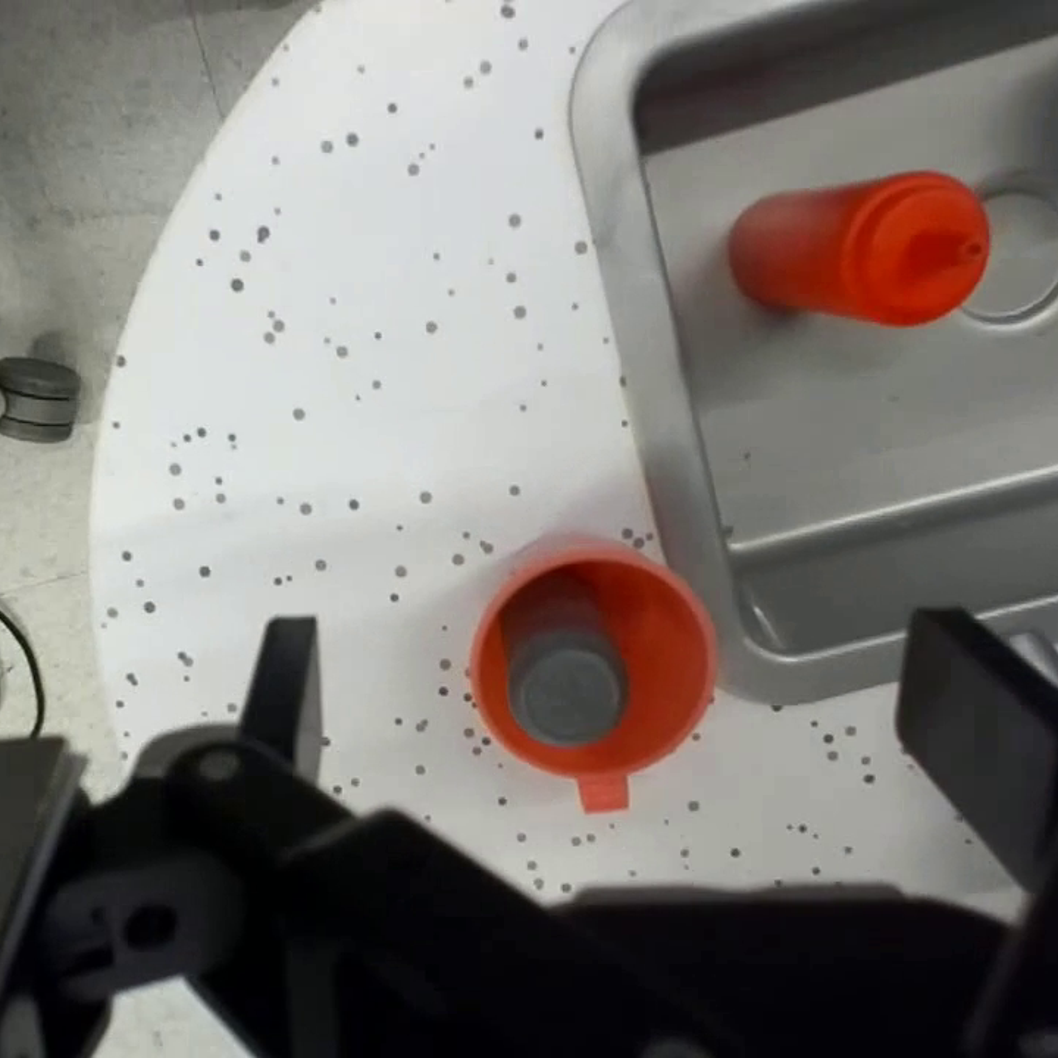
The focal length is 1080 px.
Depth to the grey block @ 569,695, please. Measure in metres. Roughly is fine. ~0.23 metres.
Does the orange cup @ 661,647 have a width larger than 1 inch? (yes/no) Yes.
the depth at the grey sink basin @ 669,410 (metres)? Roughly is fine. ~0.26 metres.
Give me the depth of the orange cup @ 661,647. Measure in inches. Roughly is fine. ~10 inches.
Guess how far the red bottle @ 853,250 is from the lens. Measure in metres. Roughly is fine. ~0.23 metres.
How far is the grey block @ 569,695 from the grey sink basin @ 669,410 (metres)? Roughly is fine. ~0.08 metres.
